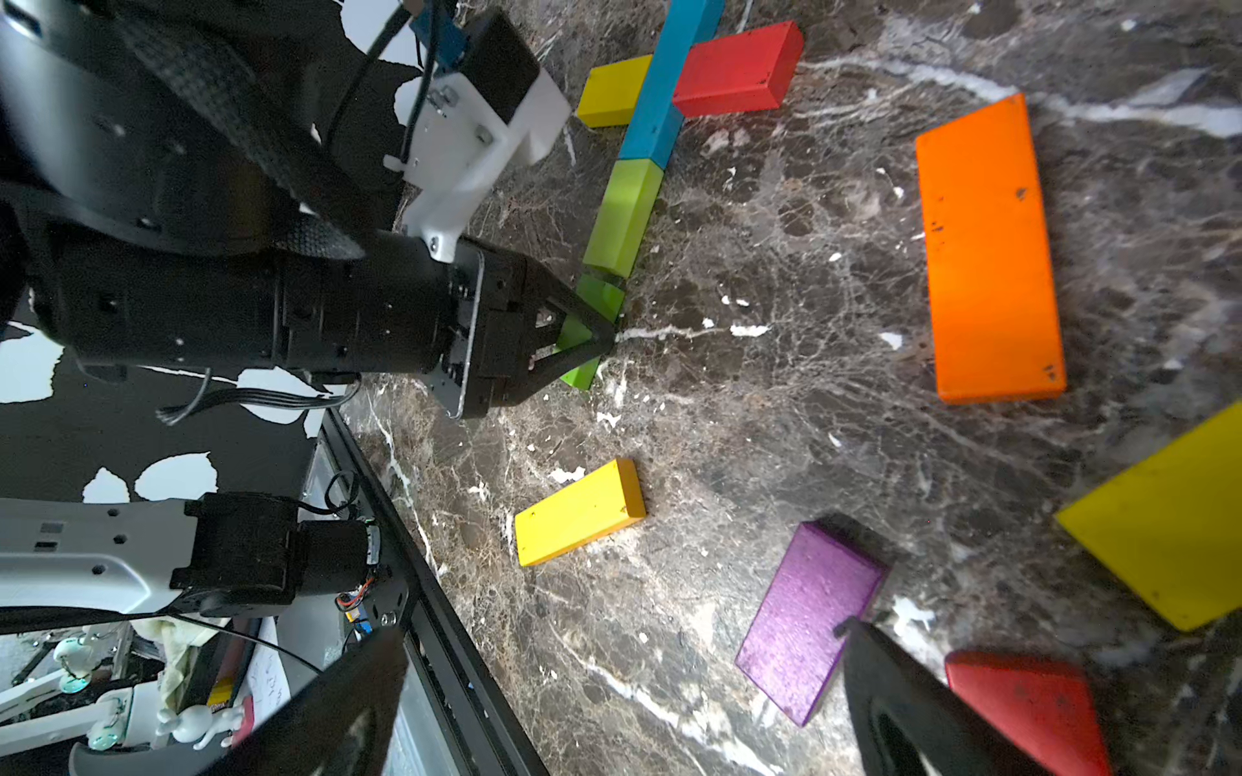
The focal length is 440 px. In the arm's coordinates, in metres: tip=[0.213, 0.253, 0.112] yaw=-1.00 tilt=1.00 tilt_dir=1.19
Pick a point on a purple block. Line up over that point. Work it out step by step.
Purple block: pixel (825, 583)
Spot straight below the gripper: (780, 605)
Error right in the image ≈ 0.017 m
Error up in the image ≈ 0.008 m
Image right, in the arm's axes = (cos(yaw), sin(yaw)) = (cos(-1.00), sin(-1.00)) = (0.540, -0.841)
Image up, in the arm's axes = (-sin(yaw), cos(yaw)) = (0.841, 0.540)
Move = error right × image right + error up × image up = 0.017 × (0.540, -0.841) + 0.008 × (0.841, 0.540) = (0.016, -0.010) m
Target = tip + move = (0.213, 0.253) + (0.016, -0.010) = (0.229, 0.243) m
Distance to move = √(0.016² + (-0.010)²) = 0.019 m
Lined up already (within 0.02 m)? 0.019 < 0.02, so yes
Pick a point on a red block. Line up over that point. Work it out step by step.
Red block: pixel (739, 68)
Spot straight below the gripper: (780, 605)
Error right in the image ≈ 0.006 m (as if seen from straight overhead; perspective puts the point's pixel left of the landing spot)
Error up in the image ≈ 0.226 m
Image right, in the arm's axes = (cos(yaw), sin(yaw)) = (cos(-1.00), sin(-1.00)) = (0.540, -0.841)
Image up, in the arm's axes = (-sin(yaw), cos(yaw)) = (0.841, 0.540)
Move = error right × image right + error up × image up = 0.006 × (0.540, -0.841) + 0.226 × (0.841, 0.540) = (0.193, 0.117) m
Target = tip + move = (0.213, 0.253) + (0.193, 0.117) = (0.406, 0.370) m
Distance to move = √(0.193² + 0.117²) = 0.226 m
Lined up already (within 0.02 m)? 0.226 ≥ 0.02, so no
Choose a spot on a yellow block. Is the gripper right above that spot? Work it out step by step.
Yellow block: pixel (588, 510)
Spot straight below the gripper: (780, 605)
Error right in the image ≈ -0.099 m
Error up in the image ≈ 0.034 m
Image right, in the arm's axes = (cos(yaw), sin(yaw)) = (cos(-1.00), sin(-1.00)) = (0.540, -0.841)
Image up, in the arm's axes = (-sin(yaw), cos(yaw)) = (0.841, 0.540)
Move = error right × image right + error up × image up = -0.099 × (0.540, -0.841) + 0.034 × (0.841, 0.540) = (-0.025, 0.102) m
Target = tip + move = (0.213, 0.253) + (-0.025, 0.102) = (0.188, 0.355) m
Distance to move = √((-0.025)² + 0.102²) = 0.105 m
Lined up (within 0.02 m)? 0.105 ≥ 0.02, so no
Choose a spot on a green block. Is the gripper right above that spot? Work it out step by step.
Green block: pixel (636, 179)
Spot straight below the gripper: (780, 605)
Error right in the image ≈ -0.060 m
Error up in the image ≈ 0.205 m
Image right, in the arm's axes = (cos(yaw), sin(yaw)) = (cos(-1.00), sin(-1.00)) = (0.540, -0.841)
Image up, in the arm's axes = (-sin(yaw), cos(yaw)) = (0.841, 0.540)
Move = error right × image right + error up × image up = -0.060 × (0.540, -0.841) + 0.205 × (0.841, 0.540) = (0.140, 0.161) m
Target = tip + move = (0.213, 0.253) + (0.140, 0.161) = (0.353, 0.414) m
Distance to move = √(0.140² + 0.161²) = 0.213 m
Lined up (within 0.02 m)? 0.213 ≥ 0.02, so no
